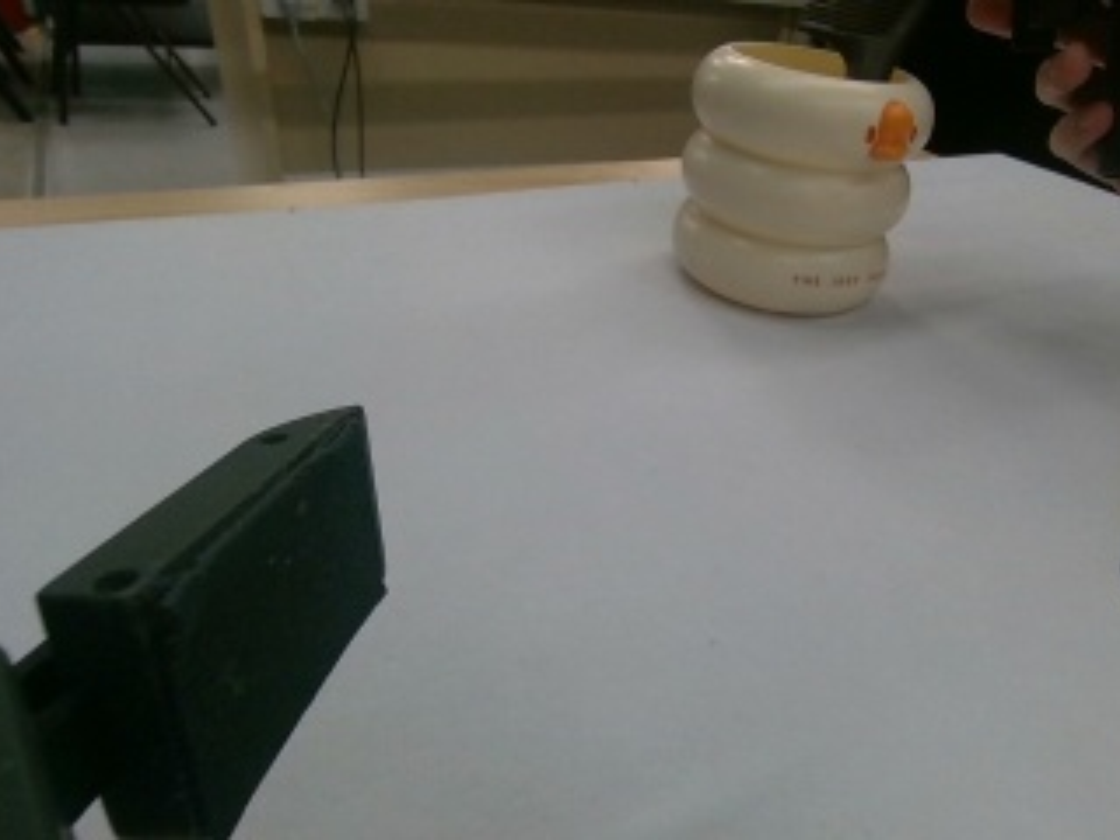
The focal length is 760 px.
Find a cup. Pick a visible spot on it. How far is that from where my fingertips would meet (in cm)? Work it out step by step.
Where the fingertips would meet: at (741, 463), depth ≈ 11.2 cm
Cup: at (803, 145), depth ≈ 29.2 cm
Ahead = object depth - fingertip depth = 29.2 - 11.2 = 18.0 cm
Right of the fingertips ≈ 4.1 cm
Down from the fingertips ≈ -11.2 cm
Straight-line distance = √(ahead² + right² + down²) = √(18.0² + 4.1² + (-11.2)²) = 21.6 cm
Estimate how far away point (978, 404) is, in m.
0.290
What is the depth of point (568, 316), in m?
0.306
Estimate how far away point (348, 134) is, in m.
1.405
